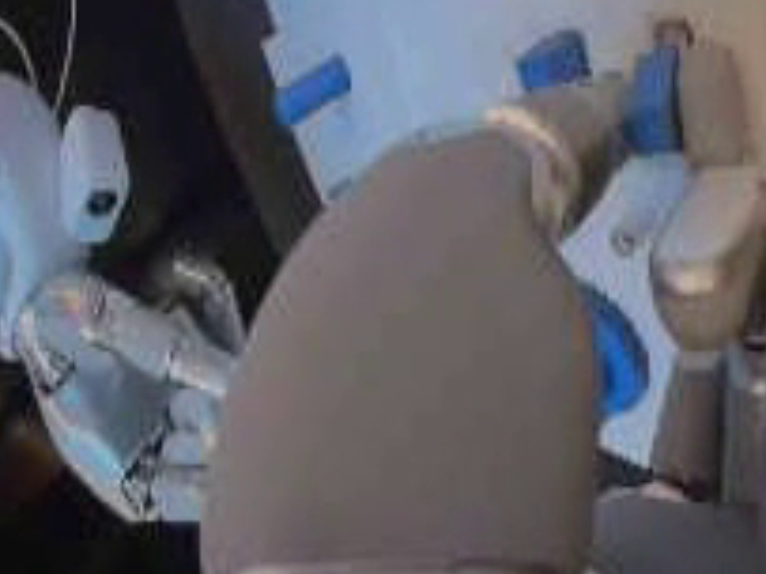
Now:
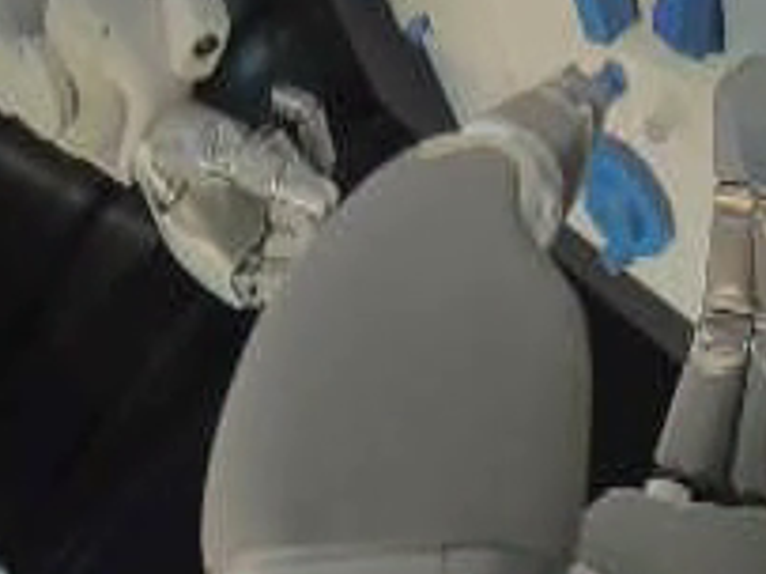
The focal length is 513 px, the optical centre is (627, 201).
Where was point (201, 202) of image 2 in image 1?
[89, 383]
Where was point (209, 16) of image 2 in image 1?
[108, 172]
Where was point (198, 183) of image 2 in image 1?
[84, 358]
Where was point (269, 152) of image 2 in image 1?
[165, 324]
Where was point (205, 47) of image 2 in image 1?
[101, 204]
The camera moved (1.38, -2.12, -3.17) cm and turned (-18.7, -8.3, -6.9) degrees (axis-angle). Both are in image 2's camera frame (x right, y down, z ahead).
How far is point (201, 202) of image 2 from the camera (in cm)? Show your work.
In image 1: (89, 383)
Lens distortion: too large to triangulate
Depth: about 24.2 cm
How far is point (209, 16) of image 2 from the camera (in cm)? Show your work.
In image 1: (108, 172)
Lens distortion: too large to triangulate
Depth: about 23.1 cm
